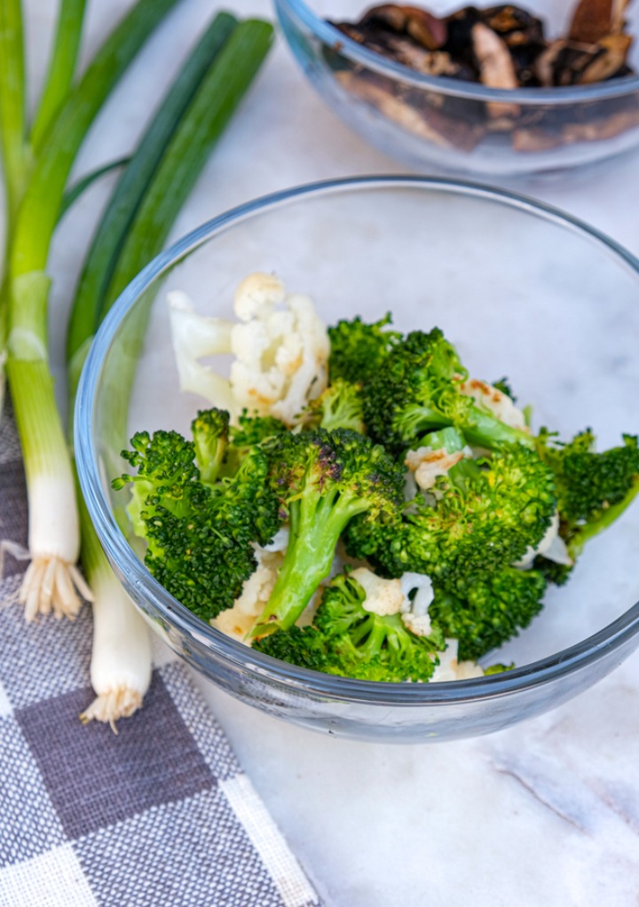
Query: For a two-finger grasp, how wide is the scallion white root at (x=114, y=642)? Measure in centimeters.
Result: 1.4 cm
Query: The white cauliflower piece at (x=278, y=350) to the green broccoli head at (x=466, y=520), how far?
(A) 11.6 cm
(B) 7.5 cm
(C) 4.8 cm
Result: B
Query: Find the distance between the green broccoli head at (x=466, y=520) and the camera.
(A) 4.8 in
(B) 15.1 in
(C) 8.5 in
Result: B
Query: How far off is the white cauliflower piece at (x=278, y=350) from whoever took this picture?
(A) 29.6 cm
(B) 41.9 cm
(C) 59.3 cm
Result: B
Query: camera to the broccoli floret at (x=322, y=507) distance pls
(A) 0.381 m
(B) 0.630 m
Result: A
